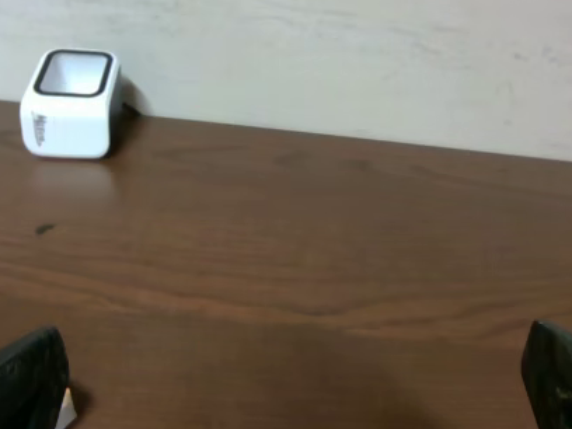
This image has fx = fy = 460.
Please tell me the depth of the surface at x=195, y=96 as seen from the camera. Answer in centimetres. Round it. Return JSON.
Answer: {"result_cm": 59}
Between the surface at x=565, y=16 and the surface at x=223, y=323, what's closest to the camera? Return JSON.
Answer: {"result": "surface at x=223, y=323"}
So how far away from us is the surface at x=382, y=154 in this picture, in centimetres? Round it. Return JSON.
Answer: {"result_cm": 57}
How far does the camera sit from the surface at x=516, y=152, in centimetres? Round it. Return JSON.
Answer: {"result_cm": 61}
whether the surface at x=7, y=53 is farther from the viewer than the surface at x=499, y=383
Return JSON.
Answer: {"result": true}
